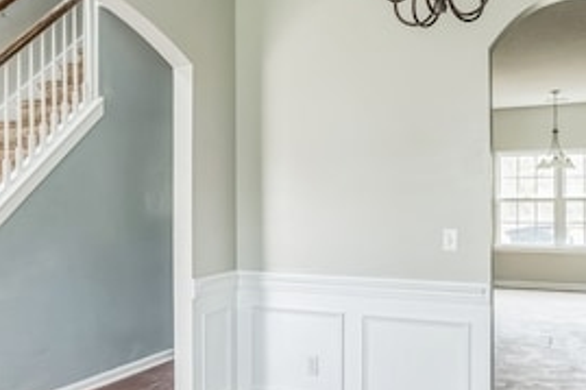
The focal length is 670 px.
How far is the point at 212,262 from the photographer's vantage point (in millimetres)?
3809

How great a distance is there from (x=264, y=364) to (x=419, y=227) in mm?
1252

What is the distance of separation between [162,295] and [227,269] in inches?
61.6

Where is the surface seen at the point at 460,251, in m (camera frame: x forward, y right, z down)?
(3.57, 0.86, 0.30)

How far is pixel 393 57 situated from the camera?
3.71 meters

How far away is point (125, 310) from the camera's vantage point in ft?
16.0

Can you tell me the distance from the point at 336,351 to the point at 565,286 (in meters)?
6.97

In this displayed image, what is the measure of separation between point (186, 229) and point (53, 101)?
1571 millimetres

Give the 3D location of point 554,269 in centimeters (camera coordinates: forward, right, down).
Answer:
(992, 372, 107)

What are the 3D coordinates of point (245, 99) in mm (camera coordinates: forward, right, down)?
(4059, -303, -581)

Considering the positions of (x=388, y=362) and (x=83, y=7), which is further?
(x=83, y=7)

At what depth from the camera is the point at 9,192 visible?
3.85m

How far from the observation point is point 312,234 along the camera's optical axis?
12.8 feet

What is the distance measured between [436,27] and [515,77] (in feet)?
14.3

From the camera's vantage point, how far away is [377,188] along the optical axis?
147 inches

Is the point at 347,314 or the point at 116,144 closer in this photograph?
the point at 347,314

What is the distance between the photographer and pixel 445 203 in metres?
3.59

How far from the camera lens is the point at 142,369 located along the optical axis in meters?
5.02

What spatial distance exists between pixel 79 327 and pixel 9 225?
942 mm

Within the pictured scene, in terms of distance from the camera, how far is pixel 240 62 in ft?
13.4
